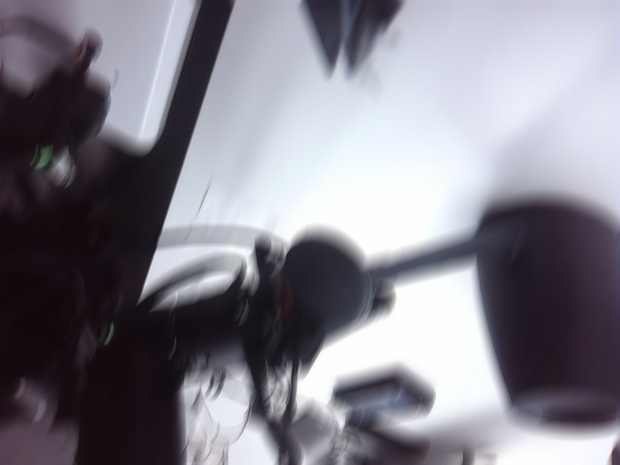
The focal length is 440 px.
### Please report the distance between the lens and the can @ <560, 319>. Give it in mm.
about 339 millimeters

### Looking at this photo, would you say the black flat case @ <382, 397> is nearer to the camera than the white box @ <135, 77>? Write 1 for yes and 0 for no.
0

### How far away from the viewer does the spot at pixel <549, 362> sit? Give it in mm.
about 327 millimeters

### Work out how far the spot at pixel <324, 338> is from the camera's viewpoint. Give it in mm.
about 299 millimeters

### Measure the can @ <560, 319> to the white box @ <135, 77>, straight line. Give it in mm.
about 436 millimeters

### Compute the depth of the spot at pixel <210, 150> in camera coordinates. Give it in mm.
about 481 millimeters

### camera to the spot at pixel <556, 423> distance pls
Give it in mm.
about 349 millimeters

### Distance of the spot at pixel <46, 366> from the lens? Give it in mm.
about 264 millimeters

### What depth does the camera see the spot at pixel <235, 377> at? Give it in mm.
about 912 millimeters

